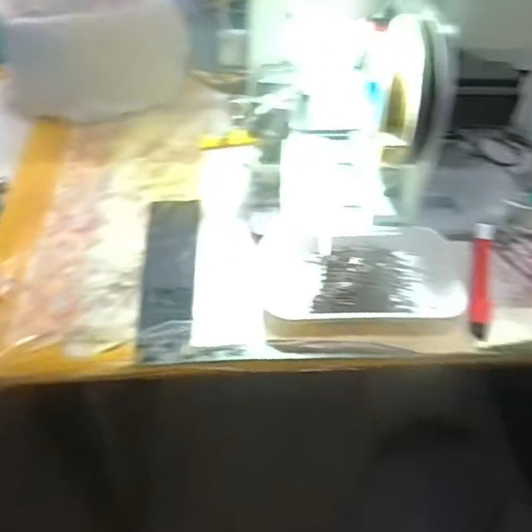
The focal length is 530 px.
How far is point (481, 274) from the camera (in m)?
0.47
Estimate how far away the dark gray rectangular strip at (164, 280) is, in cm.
49.8
